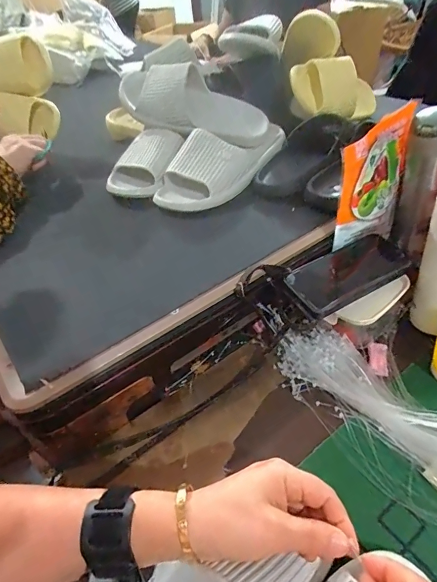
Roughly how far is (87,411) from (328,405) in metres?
0.268

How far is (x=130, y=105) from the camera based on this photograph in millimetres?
666

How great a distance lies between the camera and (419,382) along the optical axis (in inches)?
18.20

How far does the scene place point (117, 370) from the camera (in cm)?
41.2

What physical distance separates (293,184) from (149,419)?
0.398 metres

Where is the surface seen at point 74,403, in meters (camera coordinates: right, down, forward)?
(-0.148, 0.116, 0.397)

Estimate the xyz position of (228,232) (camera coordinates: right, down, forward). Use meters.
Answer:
(0.014, -0.081, 0.540)

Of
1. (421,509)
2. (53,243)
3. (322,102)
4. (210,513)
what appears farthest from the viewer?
(322,102)

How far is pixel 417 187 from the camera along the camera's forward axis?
0.550m

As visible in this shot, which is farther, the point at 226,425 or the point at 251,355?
the point at 251,355

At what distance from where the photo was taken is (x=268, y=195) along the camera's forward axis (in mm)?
589

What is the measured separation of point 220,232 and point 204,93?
0.276 m

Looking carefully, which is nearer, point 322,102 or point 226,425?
point 226,425

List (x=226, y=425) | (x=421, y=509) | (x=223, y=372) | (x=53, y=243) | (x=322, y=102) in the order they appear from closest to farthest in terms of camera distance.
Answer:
(x=421, y=509), (x=226, y=425), (x=223, y=372), (x=53, y=243), (x=322, y=102)

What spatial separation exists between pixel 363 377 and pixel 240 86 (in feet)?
2.055

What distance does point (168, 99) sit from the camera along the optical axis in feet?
2.151

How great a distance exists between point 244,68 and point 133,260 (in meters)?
0.491

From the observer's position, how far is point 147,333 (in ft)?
1.381

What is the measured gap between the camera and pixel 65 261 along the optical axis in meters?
0.518

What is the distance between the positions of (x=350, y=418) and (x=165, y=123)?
54.4 centimetres

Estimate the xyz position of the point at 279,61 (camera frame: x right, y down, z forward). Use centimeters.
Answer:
(12.1, -45.7, 76.7)

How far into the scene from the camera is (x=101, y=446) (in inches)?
17.01

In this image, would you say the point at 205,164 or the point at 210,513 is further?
the point at 205,164
